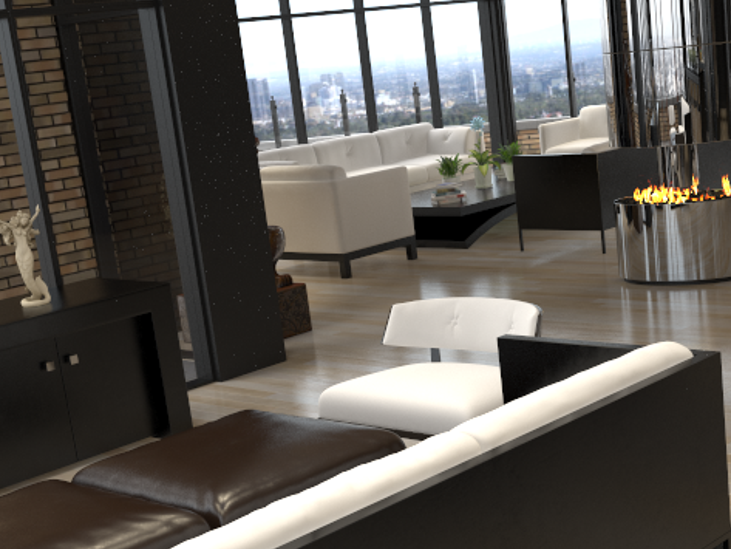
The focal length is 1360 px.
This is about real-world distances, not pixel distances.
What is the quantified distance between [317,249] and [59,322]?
184 inches

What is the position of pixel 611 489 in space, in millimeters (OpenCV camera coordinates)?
(648, 566, 3536)

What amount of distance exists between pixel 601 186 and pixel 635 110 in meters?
1.57

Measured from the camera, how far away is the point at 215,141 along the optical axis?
7.51 m

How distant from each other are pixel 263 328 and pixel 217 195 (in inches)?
31.7

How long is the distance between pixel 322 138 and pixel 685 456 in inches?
397

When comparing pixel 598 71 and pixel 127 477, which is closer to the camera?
pixel 127 477

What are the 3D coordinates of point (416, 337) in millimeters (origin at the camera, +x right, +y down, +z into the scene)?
(211, 262, 5615)

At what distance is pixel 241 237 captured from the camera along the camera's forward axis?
765 cm

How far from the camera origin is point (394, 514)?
295cm

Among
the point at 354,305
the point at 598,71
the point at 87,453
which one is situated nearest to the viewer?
the point at 87,453

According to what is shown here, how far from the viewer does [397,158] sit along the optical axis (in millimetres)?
13823

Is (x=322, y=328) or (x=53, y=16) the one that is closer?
(x=53, y=16)

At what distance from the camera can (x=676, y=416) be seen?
147 inches

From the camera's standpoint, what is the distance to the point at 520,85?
15.4m

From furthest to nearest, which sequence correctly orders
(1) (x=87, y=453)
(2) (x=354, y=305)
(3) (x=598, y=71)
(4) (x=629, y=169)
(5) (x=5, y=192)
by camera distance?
(3) (x=598, y=71), (4) (x=629, y=169), (2) (x=354, y=305), (5) (x=5, y=192), (1) (x=87, y=453)

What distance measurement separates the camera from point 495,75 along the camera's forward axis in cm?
1537

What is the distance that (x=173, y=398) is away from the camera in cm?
649

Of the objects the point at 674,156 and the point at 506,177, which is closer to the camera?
the point at 674,156

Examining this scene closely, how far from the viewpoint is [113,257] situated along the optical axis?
23.6 feet

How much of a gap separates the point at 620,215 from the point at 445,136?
17.2 ft

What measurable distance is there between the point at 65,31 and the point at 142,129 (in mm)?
633

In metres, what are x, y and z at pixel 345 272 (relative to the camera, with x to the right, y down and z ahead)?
(-0.15, -0.01, 10.44)
